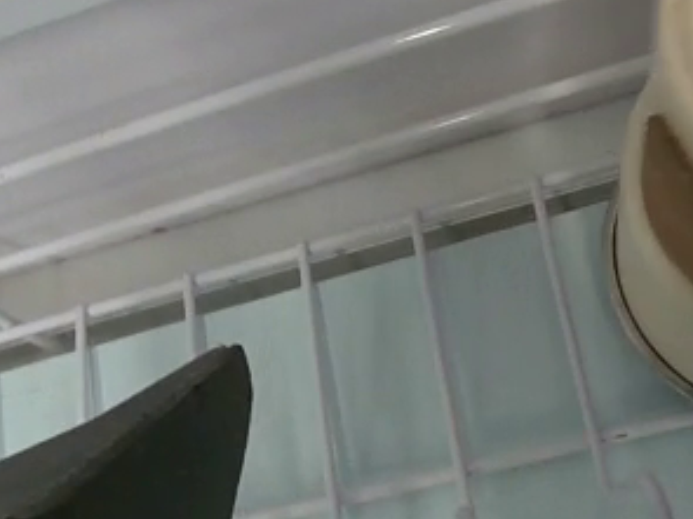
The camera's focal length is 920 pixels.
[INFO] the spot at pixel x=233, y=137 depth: 21.3 cm
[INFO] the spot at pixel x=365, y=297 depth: 21.5 cm
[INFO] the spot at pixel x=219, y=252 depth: 23.3 cm
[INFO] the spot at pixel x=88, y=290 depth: 24.1 cm
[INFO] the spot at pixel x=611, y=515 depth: 18.2 cm
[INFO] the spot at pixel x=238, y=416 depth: 14.8 cm
